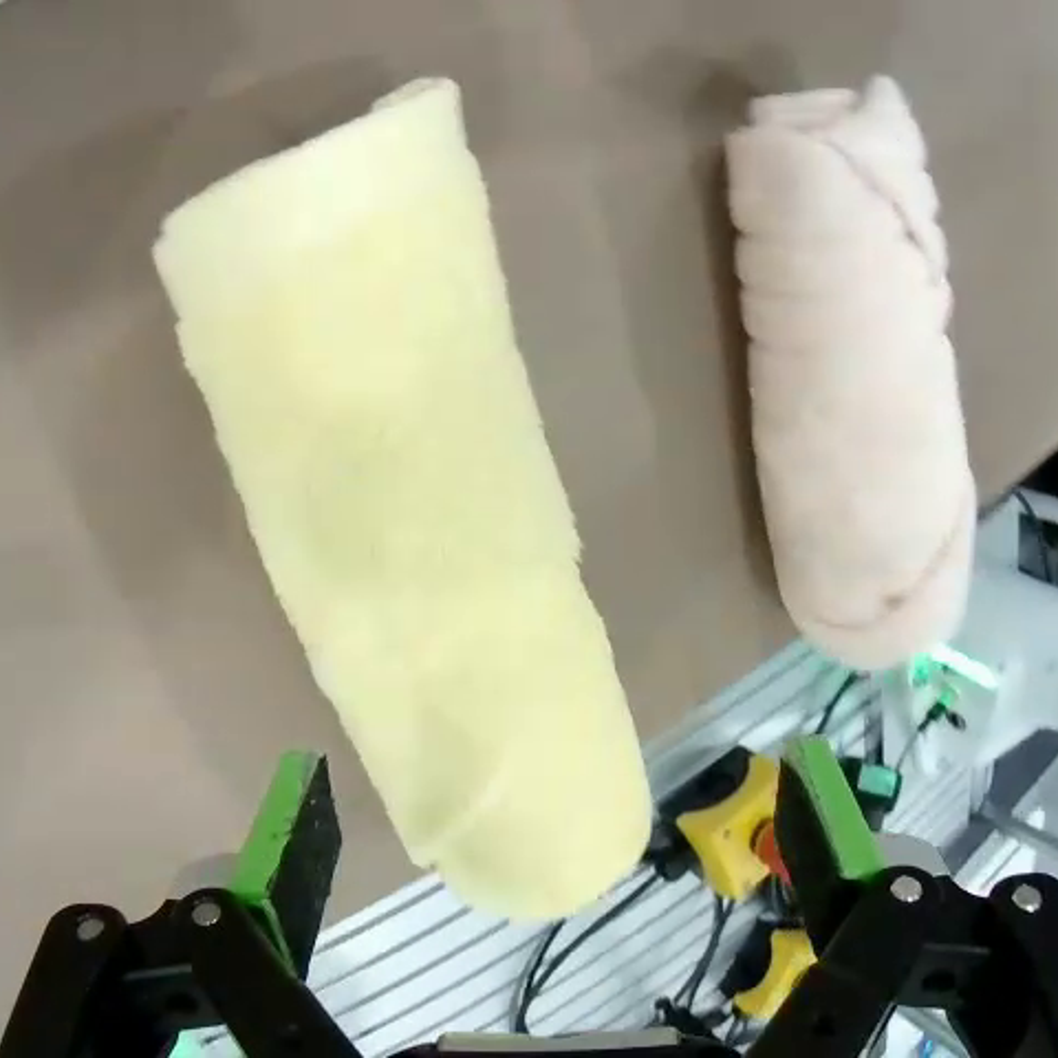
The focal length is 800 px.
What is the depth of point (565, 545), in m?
0.195
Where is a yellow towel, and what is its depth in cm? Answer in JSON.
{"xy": [389, 505], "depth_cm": 17.1}
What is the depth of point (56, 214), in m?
0.172
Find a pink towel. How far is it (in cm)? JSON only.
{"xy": [854, 373], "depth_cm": 25.0}
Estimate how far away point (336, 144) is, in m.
0.146
